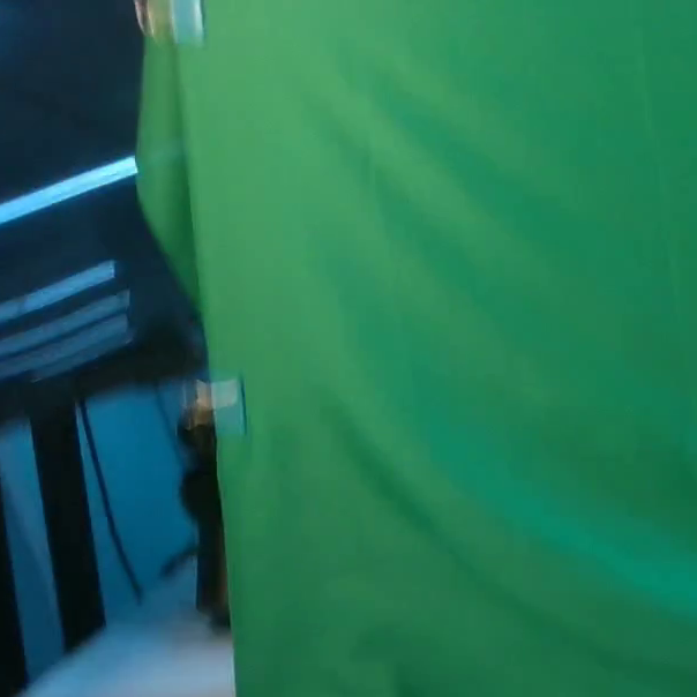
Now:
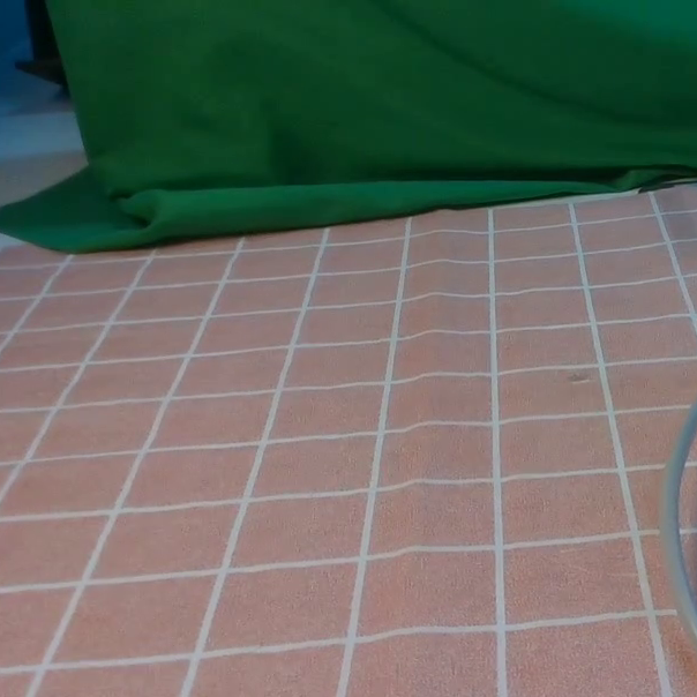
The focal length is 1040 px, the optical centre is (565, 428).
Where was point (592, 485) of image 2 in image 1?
out of view
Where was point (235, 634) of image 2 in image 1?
out of view
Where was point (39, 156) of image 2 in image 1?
[193, 696]
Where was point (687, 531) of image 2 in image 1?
out of view
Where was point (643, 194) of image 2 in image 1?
out of view
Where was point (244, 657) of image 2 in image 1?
out of view
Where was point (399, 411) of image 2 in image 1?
out of view
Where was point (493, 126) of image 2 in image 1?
[594, 690]
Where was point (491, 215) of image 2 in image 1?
out of view
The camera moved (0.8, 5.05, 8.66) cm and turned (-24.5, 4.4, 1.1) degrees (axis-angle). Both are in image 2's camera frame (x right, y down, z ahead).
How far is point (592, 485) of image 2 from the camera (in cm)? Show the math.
Same point in image 1: out of view, so can't triangulate
Estimated depth ≈ 38.7 cm
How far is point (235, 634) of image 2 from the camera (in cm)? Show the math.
Same point in image 1: out of view, so can't triangulate
Estimated depth ≈ 33.6 cm
